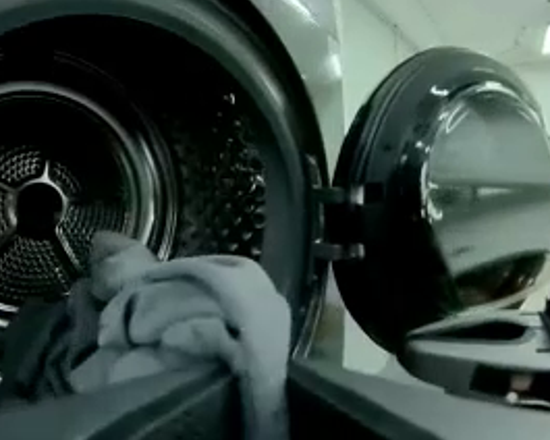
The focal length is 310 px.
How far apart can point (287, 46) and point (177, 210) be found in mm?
497

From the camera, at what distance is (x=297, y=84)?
31.4cm

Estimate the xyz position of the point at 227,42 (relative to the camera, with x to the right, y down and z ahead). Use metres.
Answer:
(-0.040, -0.156, 0.249)

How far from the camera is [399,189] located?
0.341 meters

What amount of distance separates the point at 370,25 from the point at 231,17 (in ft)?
10.585

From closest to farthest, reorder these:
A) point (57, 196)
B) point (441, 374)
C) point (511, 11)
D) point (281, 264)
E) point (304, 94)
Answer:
point (441, 374)
point (304, 94)
point (281, 264)
point (57, 196)
point (511, 11)

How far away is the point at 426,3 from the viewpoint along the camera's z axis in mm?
3154

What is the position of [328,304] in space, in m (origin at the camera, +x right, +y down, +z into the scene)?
(0.071, 0.110, 0.402)

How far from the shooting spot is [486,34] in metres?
3.731

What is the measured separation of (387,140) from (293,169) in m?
0.112

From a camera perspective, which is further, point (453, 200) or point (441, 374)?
point (453, 200)

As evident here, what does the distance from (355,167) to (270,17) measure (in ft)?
0.596

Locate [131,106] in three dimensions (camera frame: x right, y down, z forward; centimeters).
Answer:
(-31.1, -24.8, 61.7)

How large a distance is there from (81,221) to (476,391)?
67.7 cm

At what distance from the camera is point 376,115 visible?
0.342 metres

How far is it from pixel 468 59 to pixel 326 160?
0.251 meters

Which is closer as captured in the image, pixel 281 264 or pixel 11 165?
pixel 281 264

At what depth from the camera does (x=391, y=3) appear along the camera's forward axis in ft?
9.538

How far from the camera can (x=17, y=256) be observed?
483mm

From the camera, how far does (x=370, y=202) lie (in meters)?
0.347

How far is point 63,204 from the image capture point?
549mm

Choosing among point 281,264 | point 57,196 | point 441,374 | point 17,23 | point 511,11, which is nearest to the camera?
point 17,23

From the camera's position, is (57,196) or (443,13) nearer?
(57,196)
